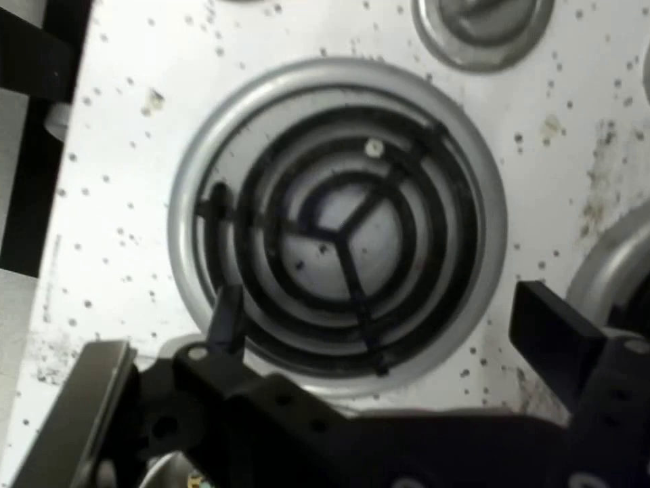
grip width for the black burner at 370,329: 98 mm
